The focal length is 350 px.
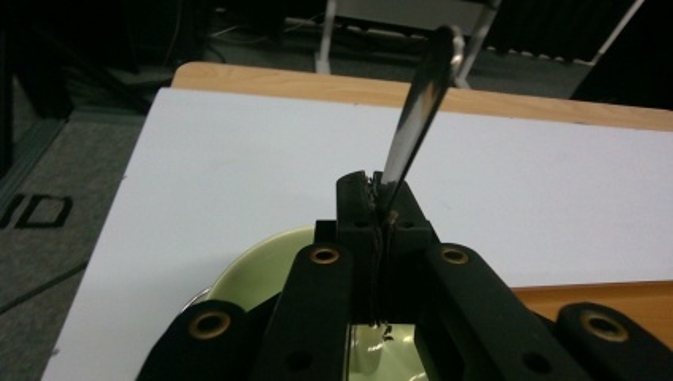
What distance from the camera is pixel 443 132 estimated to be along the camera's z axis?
14.74 inches

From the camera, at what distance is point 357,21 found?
1.989 metres

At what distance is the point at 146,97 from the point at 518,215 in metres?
1.283

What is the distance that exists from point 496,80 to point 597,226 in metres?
1.991

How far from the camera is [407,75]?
5.876ft

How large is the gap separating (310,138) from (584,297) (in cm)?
25.4

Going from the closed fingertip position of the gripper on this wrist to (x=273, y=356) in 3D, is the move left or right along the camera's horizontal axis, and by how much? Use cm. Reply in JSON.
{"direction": "left", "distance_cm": 1.9}

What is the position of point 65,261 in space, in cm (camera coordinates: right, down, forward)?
(-64.3, 16.7, 81.1)

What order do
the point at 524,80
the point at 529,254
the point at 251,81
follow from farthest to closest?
the point at 524,80
the point at 251,81
the point at 529,254

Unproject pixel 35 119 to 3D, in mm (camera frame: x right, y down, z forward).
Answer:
(-950, -225, 1079)

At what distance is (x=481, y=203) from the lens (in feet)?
1.004

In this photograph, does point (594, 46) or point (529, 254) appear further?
point (594, 46)

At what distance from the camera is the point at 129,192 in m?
0.246

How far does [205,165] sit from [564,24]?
2616 millimetres

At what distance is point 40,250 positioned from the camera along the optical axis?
0.816 metres

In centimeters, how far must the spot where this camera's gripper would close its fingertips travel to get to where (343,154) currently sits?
20.8

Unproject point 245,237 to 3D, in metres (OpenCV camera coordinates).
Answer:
(-0.063, 0.032, 0.238)

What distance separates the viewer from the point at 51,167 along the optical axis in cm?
98.0

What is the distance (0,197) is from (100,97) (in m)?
0.435

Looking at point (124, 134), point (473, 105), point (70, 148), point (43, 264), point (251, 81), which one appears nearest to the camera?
point (251, 81)

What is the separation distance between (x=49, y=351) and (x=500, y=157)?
2.913ft

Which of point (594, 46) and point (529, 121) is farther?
point (594, 46)

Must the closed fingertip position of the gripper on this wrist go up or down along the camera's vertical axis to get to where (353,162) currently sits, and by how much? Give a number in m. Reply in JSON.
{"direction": "up", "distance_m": 0.033}

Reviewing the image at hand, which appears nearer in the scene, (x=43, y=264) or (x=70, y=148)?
(x=43, y=264)

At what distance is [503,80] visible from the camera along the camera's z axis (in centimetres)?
206.3

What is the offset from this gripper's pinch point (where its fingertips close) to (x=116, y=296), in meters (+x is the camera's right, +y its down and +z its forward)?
(-0.135, 0.053, 0.082)

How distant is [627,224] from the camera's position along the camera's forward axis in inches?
12.71
